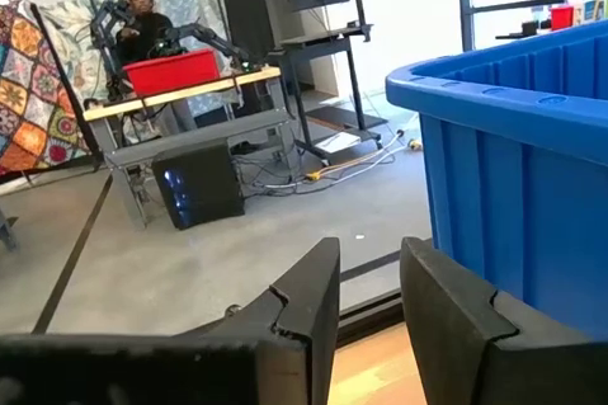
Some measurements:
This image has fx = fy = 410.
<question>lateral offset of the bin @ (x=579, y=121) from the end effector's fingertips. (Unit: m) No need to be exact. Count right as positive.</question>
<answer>+0.06</answer>
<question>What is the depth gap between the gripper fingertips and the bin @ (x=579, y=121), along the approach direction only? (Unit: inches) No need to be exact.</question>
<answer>1</answer>
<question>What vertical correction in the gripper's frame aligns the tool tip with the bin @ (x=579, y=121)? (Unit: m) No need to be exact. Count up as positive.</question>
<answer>+0.03</answer>
